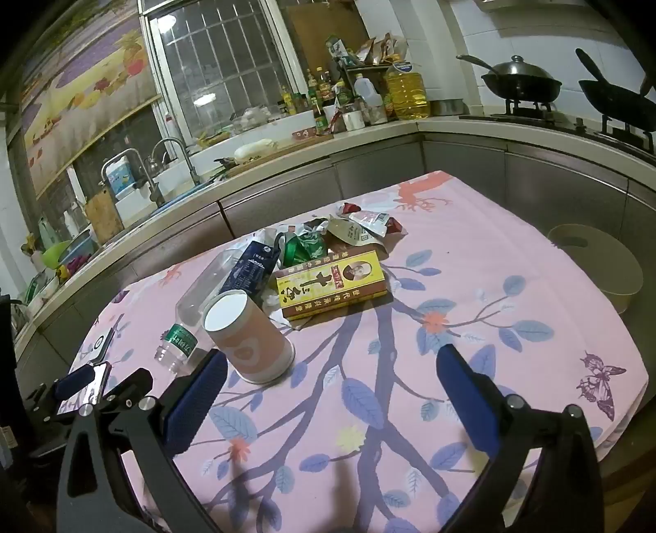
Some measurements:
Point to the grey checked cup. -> not in frame
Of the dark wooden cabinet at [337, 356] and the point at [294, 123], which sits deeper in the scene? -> not in the image
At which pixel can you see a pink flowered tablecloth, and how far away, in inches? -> [472, 254], 11.5 inches
